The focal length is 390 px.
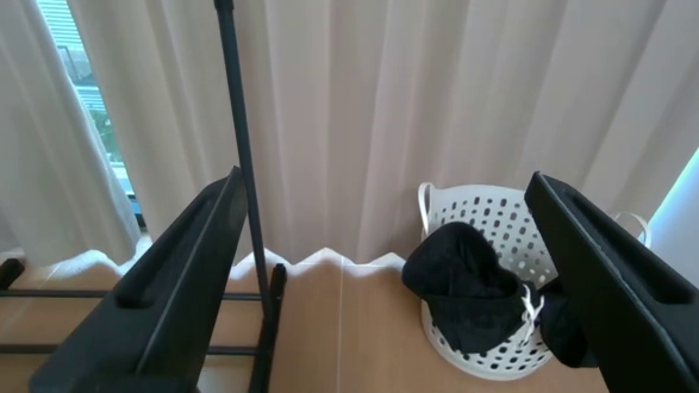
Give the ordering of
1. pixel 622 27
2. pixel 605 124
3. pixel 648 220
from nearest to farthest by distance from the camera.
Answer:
pixel 622 27, pixel 605 124, pixel 648 220

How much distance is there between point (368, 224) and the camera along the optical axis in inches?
41.52

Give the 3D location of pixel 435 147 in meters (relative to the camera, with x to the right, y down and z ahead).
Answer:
(0.205, -0.117, 0.914)

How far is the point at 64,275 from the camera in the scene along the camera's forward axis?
1097 mm

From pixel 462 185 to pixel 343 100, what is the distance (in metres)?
0.374

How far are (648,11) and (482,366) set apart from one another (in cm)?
80.2

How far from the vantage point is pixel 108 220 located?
1.032 m

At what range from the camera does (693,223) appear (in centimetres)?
88.6

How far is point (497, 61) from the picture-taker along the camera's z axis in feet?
2.618

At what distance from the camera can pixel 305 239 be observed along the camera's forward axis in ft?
3.626

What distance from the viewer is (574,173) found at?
0.956 meters

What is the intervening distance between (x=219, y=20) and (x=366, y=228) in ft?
2.131

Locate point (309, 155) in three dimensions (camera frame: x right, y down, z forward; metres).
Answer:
(-0.098, -0.100, 0.952)

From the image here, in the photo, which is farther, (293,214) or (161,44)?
(293,214)

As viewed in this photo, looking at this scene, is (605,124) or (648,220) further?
(648,220)

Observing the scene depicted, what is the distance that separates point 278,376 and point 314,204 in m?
0.439

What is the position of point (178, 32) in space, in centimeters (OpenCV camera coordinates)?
(-32.7, -31.3, 74.5)

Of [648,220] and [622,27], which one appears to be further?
[648,220]

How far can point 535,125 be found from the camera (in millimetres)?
882

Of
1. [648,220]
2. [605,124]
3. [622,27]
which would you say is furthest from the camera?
[648,220]

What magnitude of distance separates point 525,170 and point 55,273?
4.335ft

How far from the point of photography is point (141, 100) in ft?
2.790

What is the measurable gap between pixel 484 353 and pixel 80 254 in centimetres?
113.3
